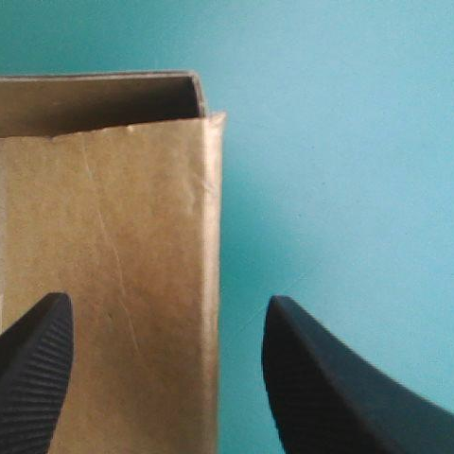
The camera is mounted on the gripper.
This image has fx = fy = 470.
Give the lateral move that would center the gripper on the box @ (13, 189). left by 0.070 m
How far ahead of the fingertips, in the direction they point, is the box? approximately 0.100 m
